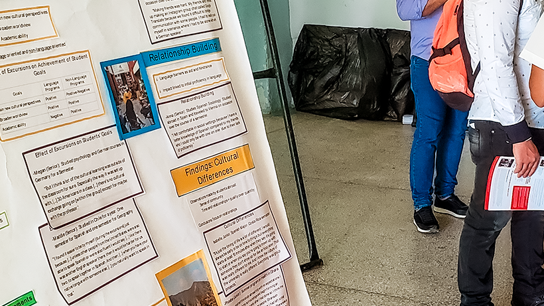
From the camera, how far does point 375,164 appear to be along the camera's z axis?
478cm

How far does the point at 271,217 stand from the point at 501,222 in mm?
1291

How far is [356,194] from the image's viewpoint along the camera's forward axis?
4251 millimetres

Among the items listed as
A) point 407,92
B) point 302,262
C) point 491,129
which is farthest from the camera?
point 407,92

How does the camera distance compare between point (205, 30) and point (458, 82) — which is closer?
point (205, 30)

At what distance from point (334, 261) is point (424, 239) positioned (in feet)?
1.58

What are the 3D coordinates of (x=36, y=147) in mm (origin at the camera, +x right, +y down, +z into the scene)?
(-307, -9, 1074)

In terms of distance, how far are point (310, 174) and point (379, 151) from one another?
0.64m

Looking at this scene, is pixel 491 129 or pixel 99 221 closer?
pixel 99 221

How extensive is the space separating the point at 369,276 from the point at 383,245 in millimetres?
344

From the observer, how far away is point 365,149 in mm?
5128

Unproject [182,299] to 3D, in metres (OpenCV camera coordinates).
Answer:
(-0.13, 0.23, 1.24)

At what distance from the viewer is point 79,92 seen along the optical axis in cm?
114

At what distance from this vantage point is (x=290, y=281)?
1473mm

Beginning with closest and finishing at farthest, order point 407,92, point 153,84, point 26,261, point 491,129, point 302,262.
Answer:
point 26,261 < point 153,84 < point 491,129 < point 302,262 < point 407,92

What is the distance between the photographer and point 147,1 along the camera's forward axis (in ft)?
4.14

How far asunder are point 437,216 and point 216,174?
274cm

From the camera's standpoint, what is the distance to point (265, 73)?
2.94 meters

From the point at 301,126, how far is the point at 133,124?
15.2 feet

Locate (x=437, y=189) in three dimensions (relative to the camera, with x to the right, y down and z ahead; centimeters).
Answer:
(88, 19, 400)

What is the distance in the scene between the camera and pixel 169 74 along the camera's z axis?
1281 mm

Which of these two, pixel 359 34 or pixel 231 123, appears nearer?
pixel 231 123

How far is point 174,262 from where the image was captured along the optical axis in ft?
4.04
